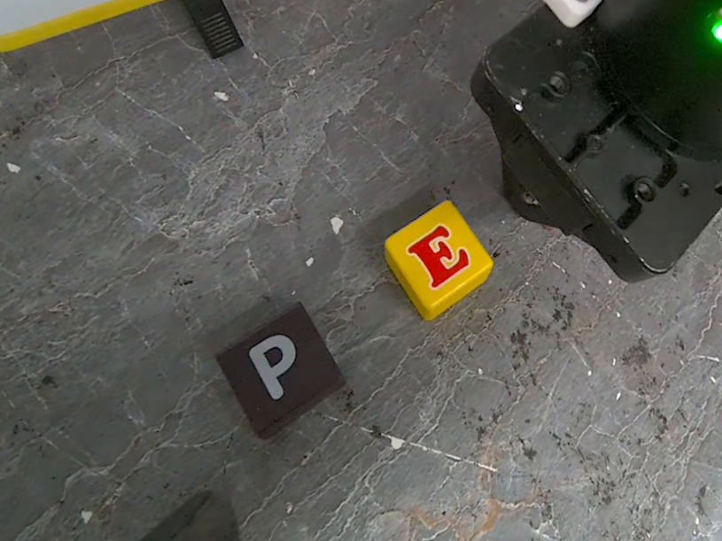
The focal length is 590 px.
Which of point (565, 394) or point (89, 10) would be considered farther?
point (89, 10)

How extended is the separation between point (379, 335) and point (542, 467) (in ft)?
0.240

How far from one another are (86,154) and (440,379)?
15.2cm

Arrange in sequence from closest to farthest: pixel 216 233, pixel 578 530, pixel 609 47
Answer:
1. pixel 609 47
2. pixel 578 530
3. pixel 216 233

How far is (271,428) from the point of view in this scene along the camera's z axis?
0.210 m

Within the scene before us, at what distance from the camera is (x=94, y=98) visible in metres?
0.257

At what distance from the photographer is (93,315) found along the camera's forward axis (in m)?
0.235

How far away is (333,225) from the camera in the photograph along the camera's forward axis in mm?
238

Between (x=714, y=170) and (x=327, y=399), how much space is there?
14.7 centimetres

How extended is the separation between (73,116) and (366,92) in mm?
107

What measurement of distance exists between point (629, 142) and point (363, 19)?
0.163 metres

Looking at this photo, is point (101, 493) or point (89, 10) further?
point (89, 10)

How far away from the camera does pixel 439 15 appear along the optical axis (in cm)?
26.1

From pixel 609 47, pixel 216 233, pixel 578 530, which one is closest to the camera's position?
pixel 609 47

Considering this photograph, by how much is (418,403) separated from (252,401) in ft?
0.177

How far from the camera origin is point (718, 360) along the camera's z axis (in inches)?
8.37

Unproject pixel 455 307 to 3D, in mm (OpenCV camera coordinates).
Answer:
(37, 13, 227)

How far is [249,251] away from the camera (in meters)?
0.238

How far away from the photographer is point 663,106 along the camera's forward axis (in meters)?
0.121

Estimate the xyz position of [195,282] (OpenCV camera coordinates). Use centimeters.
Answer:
(-5.5, 0.2, 23.6)

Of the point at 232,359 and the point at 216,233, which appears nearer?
the point at 232,359

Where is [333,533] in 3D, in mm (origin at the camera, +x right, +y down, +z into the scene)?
(-5, 78, 211)

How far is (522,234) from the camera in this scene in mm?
232
